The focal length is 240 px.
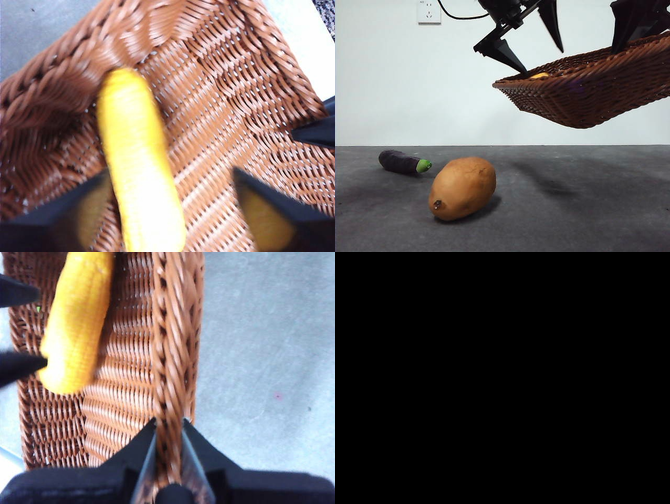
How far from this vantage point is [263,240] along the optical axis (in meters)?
0.12

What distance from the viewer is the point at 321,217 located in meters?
0.08

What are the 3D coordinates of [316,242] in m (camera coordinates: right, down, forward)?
(0.050, 0.040, 0.082)

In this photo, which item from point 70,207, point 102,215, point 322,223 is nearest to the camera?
point 322,223

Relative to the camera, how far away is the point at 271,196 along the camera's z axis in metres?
0.11

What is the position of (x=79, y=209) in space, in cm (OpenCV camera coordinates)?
(-4.3, 3.9, 11.3)

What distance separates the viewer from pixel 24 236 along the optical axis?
0.259 ft

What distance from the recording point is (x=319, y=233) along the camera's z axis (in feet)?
0.27

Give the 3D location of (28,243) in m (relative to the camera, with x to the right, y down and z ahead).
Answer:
(-0.048, 0.040, 0.080)

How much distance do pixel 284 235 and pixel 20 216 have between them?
0.334 feet

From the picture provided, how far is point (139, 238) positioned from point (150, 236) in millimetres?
10

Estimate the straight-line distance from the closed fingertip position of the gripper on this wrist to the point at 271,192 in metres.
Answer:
0.05

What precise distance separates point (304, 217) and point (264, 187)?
0.090 feet

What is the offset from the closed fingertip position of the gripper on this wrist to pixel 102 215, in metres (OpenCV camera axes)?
(-0.042, 0.027, 0.012)

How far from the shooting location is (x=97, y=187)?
0.437ft

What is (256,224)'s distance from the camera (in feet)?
0.40

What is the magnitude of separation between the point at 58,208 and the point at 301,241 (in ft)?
0.32

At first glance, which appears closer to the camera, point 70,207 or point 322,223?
point 322,223

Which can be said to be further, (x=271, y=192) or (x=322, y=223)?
(x=271, y=192)

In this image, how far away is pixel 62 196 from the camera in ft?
0.34

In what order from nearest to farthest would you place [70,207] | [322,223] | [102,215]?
[322,223], [70,207], [102,215]

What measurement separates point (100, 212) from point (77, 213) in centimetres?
3.1

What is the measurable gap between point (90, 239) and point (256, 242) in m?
0.09

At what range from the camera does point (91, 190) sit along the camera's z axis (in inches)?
4.97

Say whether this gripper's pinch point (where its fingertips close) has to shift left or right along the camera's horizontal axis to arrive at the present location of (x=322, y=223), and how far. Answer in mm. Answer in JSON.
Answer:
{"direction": "right", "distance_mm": 52}
